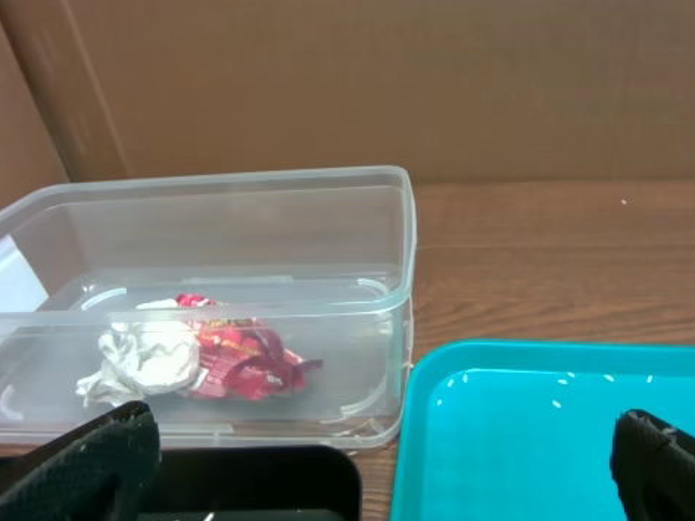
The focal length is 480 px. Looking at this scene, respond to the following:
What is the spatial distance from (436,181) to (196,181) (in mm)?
323

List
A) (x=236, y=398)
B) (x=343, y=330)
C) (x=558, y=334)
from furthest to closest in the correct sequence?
(x=558, y=334)
(x=236, y=398)
(x=343, y=330)

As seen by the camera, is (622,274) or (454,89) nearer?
(622,274)

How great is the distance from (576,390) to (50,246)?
0.43m

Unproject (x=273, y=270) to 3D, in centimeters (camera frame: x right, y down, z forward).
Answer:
(-6.7, 0.9, 44.7)

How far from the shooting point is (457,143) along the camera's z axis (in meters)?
0.59

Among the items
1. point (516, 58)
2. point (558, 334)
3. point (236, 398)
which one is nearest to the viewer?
point (236, 398)

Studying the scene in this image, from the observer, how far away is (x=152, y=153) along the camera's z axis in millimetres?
687

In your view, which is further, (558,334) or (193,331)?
(558,334)

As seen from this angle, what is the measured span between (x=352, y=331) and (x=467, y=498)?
10.9 cm

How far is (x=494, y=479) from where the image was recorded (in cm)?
25.7

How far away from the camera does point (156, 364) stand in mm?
300

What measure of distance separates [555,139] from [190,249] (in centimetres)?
43.3

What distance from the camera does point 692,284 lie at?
14.99 inches

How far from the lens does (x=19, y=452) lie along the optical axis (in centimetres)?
32.0

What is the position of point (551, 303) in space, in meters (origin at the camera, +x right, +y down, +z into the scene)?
(0.169, 0.036, 0.384)

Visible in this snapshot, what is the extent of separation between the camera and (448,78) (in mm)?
550

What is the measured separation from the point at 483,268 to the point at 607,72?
11.11 inches

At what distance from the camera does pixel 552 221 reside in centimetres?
49.7

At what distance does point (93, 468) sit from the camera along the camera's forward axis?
7.9 centimetres

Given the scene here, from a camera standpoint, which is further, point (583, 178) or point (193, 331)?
point (583, 178)

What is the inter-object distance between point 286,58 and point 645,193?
453 mm

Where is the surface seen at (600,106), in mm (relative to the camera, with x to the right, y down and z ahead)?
(294, -179, 531)
